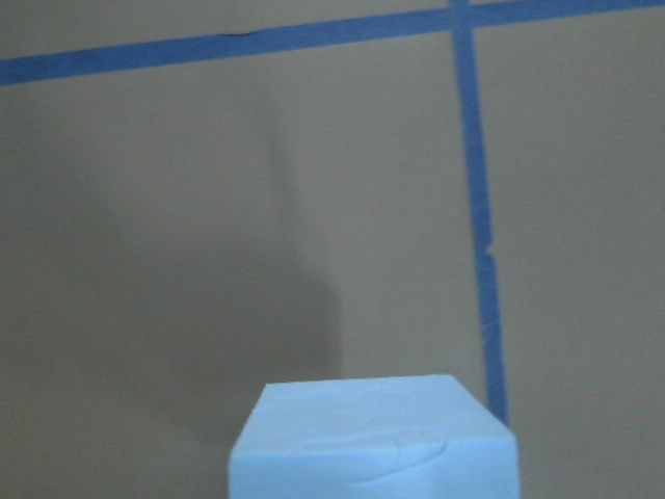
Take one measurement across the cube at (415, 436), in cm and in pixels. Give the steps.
Real size ≈ 6.4 cm
Opposite edges: (239, 436), (514, 436)
Size in pixels = 514 - 239 = 275 px
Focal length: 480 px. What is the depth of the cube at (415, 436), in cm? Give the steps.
Depth = focal length · real size / size in pixels = 480 · 6.4 / 275 = 11.2 cm
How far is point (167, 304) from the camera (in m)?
0.21
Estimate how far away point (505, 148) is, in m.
0.22
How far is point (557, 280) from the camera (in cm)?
22.8
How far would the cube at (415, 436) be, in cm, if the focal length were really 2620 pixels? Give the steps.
Depth = focal length · real size / size in pixels = 2620 · 6.4 / 275 = 61.0 cm
